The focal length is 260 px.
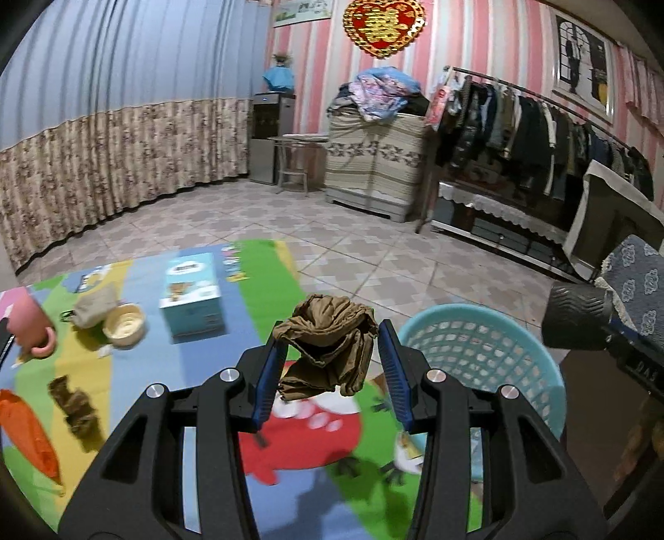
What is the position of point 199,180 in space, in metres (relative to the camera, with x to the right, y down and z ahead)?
(-1.420, -0.896, 2.396)

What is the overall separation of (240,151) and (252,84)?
844mm

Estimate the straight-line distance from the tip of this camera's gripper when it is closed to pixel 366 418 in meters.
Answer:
0.135

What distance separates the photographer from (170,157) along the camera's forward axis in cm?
198.2

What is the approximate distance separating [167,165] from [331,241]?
1834 mm

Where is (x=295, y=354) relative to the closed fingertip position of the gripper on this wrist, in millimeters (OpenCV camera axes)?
(-38, 62, 130)

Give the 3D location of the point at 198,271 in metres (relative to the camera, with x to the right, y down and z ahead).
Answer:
(-0.170, 0.009, 0.295)

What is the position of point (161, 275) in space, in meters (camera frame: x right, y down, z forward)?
(-0.272, 0.018, 0.345)

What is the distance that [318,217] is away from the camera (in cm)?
195.4

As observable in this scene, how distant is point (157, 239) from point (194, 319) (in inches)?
61.27

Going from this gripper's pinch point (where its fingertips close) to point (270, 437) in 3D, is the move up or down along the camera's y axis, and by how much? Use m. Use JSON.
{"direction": "down", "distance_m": 0.113}

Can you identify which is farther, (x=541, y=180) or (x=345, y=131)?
(x=345, y=131)

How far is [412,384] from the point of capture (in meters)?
0.070

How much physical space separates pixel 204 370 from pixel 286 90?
2.908 m

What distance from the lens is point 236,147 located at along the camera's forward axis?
2576 mm

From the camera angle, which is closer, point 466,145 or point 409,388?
point 409,388

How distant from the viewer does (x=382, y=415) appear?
0.682 feet

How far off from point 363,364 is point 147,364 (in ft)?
0.818

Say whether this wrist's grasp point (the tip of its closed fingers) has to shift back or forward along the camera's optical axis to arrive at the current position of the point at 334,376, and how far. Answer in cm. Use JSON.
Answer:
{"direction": "back", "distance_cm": 3.0}

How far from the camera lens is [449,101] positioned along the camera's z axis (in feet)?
4.609

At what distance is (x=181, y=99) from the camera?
1.769 metres

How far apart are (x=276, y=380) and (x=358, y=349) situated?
3.6 centimetres

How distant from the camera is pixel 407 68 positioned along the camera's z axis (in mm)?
1787

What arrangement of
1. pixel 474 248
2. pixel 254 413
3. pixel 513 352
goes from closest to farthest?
pixel 254 413, pixel 513 352, pixel 474 248

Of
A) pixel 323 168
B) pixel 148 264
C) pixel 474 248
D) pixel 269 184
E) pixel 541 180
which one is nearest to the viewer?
pixel 148 264

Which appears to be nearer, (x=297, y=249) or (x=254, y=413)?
(x=254, y=413)

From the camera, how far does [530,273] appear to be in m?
1.564
